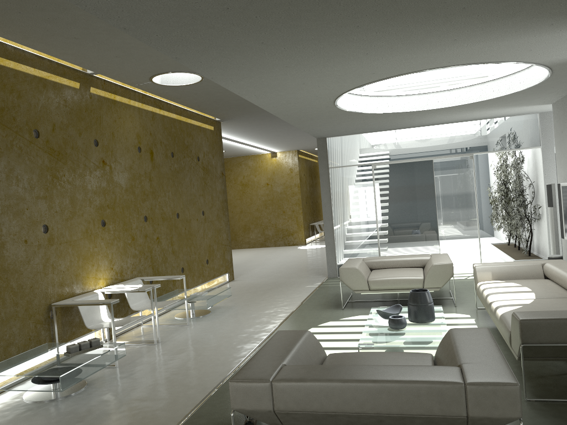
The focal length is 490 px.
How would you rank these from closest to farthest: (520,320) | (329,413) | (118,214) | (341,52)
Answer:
(329,413) < (520,320) < (341,52) < (118,214)

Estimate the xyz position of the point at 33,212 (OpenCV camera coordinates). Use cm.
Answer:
(-255, 0, 501)

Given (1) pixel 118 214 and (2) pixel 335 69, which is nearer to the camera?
(2) pixel 335 69

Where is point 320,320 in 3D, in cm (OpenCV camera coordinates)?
(47, 136, 617)

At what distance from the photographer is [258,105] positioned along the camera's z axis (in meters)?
5.86

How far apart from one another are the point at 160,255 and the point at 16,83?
3.25m

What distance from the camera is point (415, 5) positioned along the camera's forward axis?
3.13 m

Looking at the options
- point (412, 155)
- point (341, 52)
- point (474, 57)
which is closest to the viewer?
point (341, 52)

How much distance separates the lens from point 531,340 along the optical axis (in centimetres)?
339

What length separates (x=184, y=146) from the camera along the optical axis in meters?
8.48

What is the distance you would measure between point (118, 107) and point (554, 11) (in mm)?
5208

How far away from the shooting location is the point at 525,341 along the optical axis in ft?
11.2

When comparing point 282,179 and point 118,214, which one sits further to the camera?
point 282,179

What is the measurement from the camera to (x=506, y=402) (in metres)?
2.32

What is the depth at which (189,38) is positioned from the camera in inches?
133

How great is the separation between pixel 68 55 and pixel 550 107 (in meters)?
7.18

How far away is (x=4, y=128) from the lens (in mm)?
4734

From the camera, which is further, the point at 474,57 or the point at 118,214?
the point at 118,214

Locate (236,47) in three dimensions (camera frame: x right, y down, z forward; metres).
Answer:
(-0.35, -1.23, 3.66)

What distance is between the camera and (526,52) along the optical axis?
4499 millimetres

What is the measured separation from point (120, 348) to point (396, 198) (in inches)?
233

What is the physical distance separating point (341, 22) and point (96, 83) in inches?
157

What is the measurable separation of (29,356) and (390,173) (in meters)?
6.61
